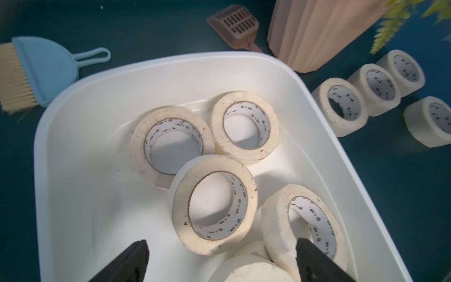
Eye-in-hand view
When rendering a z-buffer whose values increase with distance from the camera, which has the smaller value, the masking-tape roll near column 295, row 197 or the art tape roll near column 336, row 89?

the masking-tape roll

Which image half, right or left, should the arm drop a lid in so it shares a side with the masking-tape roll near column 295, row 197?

right

